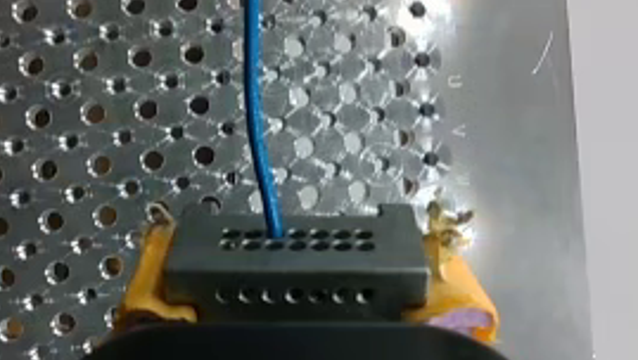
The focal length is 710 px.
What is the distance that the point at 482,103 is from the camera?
0.293 m

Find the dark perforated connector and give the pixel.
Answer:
(288, 261)

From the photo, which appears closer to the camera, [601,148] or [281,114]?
[281,114]

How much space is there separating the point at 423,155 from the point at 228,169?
0.079m

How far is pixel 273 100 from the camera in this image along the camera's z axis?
11.04 inches

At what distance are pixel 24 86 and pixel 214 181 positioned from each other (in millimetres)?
80

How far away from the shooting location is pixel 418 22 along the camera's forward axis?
0.947ft

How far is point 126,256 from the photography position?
273 mm

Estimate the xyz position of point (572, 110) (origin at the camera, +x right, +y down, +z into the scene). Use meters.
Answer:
(0.105, -0.029, 0.300)

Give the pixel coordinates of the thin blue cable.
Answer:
(254,67)

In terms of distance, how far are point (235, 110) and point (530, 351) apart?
0.157m

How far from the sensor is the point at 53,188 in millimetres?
269

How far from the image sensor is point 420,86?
0.289 meters

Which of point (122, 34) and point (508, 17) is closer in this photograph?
point (122, 34)

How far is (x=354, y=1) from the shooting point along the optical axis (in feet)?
0.935

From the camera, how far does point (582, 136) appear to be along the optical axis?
0.311 m

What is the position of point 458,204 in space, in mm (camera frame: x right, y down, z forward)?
(57, 10, 291)

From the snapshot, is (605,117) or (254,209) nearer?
(254,209)

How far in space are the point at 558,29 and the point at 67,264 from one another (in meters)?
0.218
